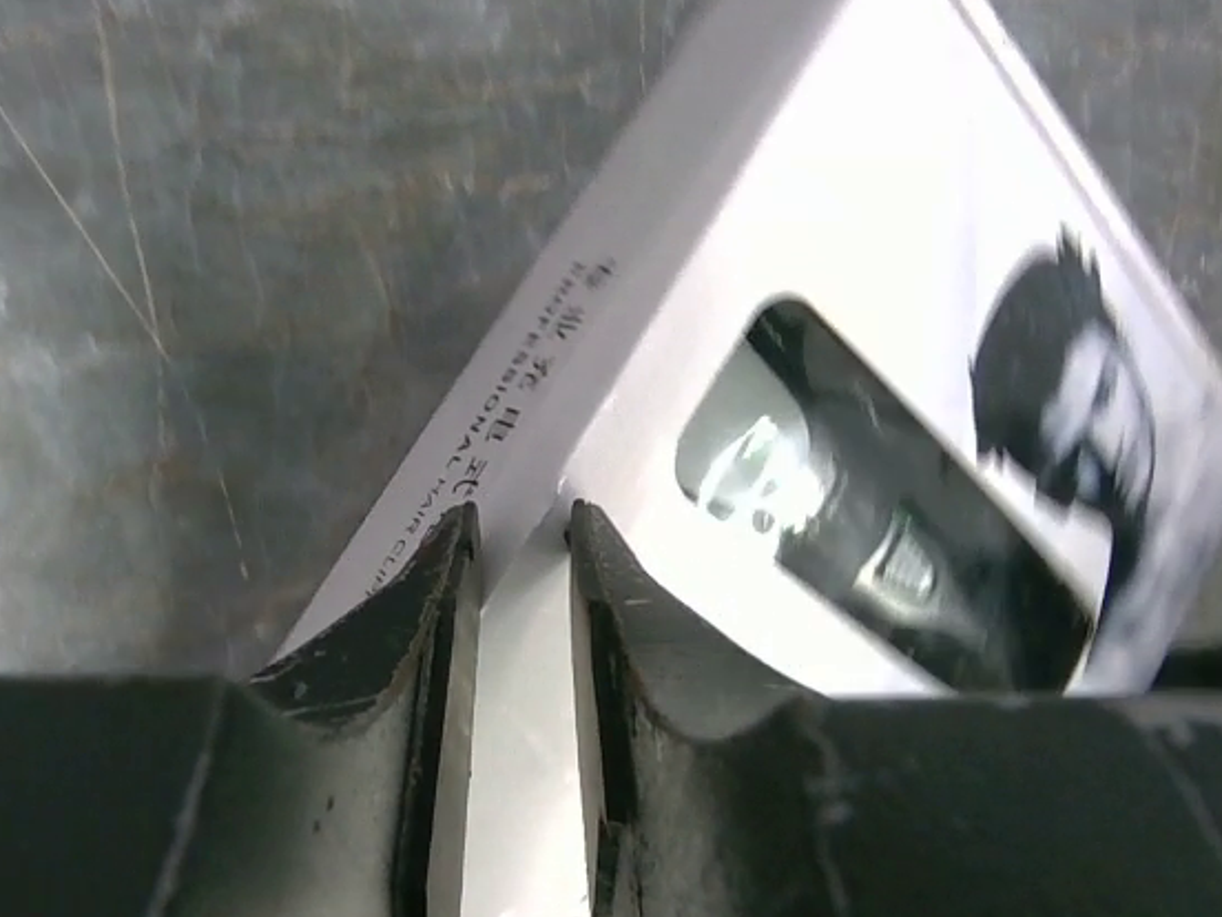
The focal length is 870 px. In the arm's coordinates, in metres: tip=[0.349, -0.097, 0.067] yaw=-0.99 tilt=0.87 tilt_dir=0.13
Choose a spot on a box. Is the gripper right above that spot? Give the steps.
Box: at (791, 240)
Going straight down, the gripper lands at: (527, 528)
Gap right in the picture ≈ 0.051 m
Gap up in the picture ≈ 0.050 m
Picture right, in the arm's axes = (cos(yaw), sin(yaw)) = (cos(-0.99), sin(-0.99)) = (0.549, -0.836)
Picture up, in the arm's axes = (-sin(yaw), cos(yaw)) = (0.836, 0.549)
Move = gap right * picture right + gap up * picture up = 0.051 * (0.549, -0.836) + 0.050 * (0.836, 0.549) = (0.070, -0.015) m
Goal = tip + move = (0.349, -0.097) + (0.070, -0.015) = (0.419, -0.112) m
Length of the move = sqrt(0.070^2 + (-0.015)^2) = 0.072 m
Lined up (within 0.02 m)? 0.072 >= 0.02, so no
